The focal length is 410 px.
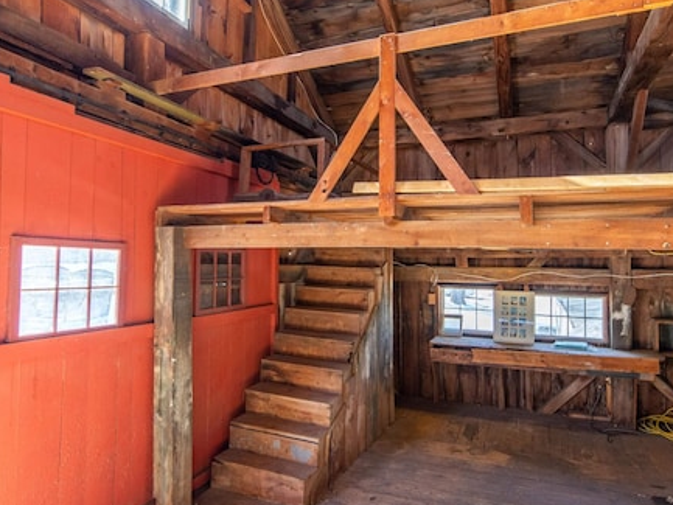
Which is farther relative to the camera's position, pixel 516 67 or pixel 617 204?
pixel 516 67

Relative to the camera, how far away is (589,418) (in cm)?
442

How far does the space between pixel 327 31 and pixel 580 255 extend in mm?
3815

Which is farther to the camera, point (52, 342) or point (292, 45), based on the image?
point (292, 45)

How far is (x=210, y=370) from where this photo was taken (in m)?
3.38

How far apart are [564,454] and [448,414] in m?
1.36

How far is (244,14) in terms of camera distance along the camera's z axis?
397cm

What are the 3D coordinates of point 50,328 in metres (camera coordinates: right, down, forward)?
(-1.53, 0.42, 2.42)

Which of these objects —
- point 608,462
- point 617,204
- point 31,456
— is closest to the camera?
point 617,204

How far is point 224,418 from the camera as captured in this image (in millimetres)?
3500

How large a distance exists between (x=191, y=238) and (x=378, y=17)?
2.98 m

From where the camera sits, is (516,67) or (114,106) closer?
(114,106)

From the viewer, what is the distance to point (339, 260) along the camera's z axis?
15.0 ft

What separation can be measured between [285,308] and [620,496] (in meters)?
3.29

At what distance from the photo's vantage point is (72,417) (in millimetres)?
2496

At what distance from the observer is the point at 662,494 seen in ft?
9.38

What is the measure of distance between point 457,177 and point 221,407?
108 inches

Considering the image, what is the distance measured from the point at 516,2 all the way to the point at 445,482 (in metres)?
4.37

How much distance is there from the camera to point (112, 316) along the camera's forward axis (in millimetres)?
2732

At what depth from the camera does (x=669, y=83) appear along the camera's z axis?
12.7ft

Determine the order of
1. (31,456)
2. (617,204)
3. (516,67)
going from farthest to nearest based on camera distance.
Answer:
(516,67), (31,456), (617,204)

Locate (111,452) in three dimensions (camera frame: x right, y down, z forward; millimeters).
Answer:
(-1368, 1244, 2705)

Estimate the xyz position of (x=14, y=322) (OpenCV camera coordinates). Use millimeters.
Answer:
(-1604, 355, 2268)
